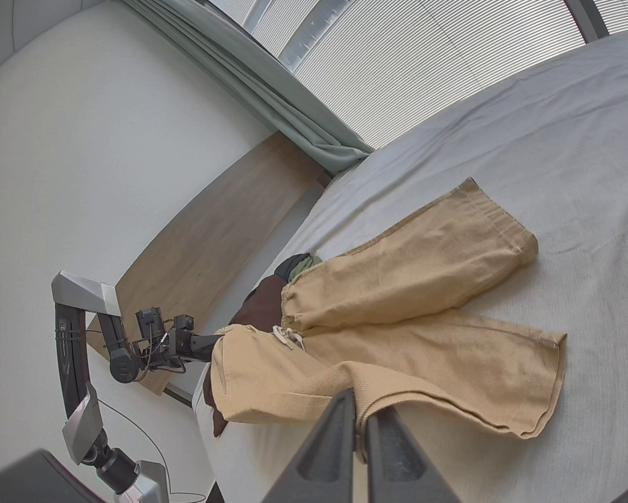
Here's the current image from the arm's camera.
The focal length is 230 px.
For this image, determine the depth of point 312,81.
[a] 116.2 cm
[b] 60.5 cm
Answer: a
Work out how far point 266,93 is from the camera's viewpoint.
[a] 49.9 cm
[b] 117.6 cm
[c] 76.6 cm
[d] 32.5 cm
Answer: b
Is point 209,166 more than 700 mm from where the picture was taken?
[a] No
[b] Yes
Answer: b
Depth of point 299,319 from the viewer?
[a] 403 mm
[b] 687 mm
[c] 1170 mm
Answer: a
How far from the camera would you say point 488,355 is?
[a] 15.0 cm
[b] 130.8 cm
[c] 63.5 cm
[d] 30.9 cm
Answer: a
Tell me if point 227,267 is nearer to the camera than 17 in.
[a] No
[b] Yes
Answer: a
